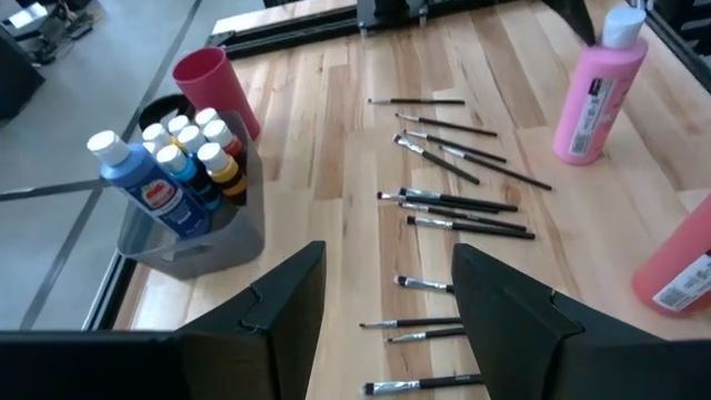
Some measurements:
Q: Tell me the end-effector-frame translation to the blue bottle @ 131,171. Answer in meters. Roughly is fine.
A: Left by 0.23 meters, down by 0.04 meters, forward by 0.25 meters.
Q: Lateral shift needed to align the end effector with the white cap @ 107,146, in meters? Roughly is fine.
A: Left by 0.25 meters.
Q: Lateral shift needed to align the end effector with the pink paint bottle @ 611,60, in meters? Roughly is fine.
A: Right by 0.21 meters.
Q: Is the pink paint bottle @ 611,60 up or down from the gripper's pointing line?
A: Up.
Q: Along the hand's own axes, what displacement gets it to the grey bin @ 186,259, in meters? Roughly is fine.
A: Left by 0.20 meters, down by 0.14 meters, forward by 0.25 meters.
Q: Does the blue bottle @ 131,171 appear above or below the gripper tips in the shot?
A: Above.
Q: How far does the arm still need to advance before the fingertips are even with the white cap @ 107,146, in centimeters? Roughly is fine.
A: 24 centimeters.
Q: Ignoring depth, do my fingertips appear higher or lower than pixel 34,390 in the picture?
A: Higher.
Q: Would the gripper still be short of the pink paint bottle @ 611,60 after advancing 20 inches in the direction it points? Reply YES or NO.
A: NO.
